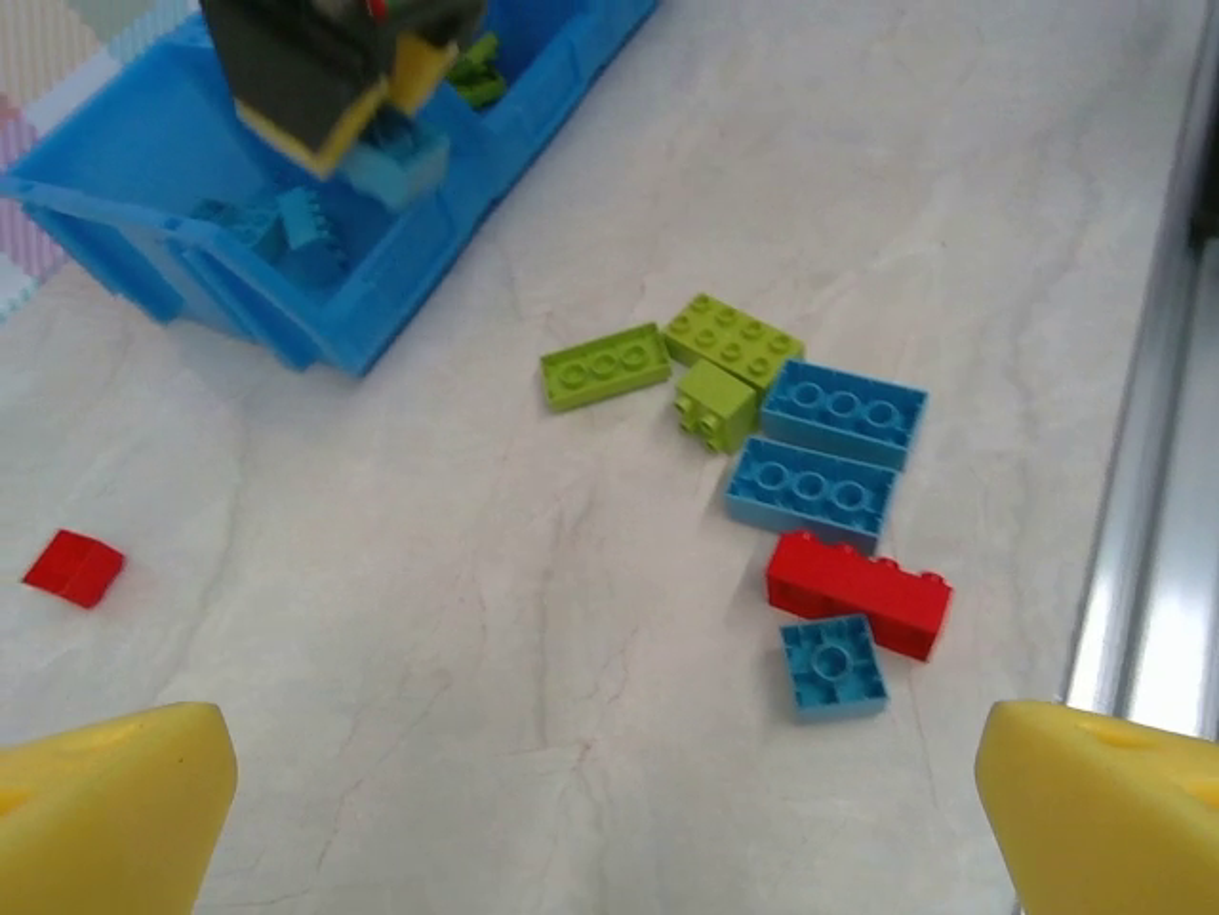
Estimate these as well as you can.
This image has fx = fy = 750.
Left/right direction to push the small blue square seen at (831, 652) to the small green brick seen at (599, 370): left.
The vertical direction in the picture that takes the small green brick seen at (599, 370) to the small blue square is down.
